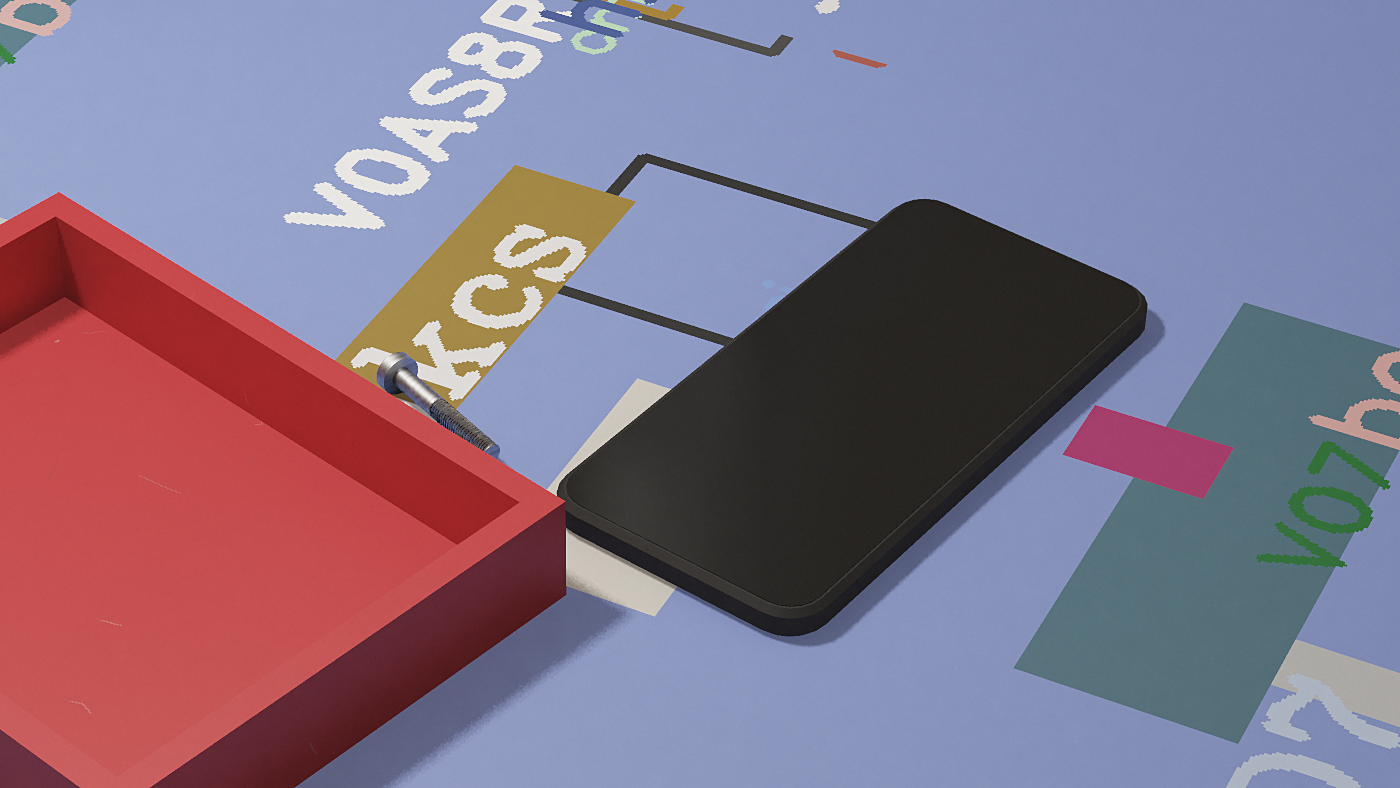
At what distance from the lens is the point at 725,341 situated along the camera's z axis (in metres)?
0.882

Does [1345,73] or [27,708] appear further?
[1345,73]

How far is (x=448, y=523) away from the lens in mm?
819

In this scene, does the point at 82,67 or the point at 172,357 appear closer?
the point at 172,357

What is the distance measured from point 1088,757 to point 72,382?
0.817ft

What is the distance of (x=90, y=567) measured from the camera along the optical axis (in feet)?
2.668

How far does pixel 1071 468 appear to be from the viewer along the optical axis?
0.849m

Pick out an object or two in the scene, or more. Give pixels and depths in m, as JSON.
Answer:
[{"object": "phone", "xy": [852, 415], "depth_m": 0.849}]

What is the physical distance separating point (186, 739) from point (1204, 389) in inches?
10.28

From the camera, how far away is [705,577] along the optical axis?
807 millimetres

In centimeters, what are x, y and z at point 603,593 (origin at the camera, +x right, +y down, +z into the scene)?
(-2.1, 4.3, 81.4)

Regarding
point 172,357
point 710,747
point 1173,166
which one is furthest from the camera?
point 1173,166

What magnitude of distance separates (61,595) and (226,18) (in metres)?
0.227

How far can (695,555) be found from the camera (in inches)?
31.94

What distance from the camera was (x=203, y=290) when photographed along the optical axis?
33.51 inches

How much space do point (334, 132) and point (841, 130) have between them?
0.126 meters

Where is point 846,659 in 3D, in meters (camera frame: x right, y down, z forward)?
(0.031, 0.056, 0.799)

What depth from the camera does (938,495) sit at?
829mm
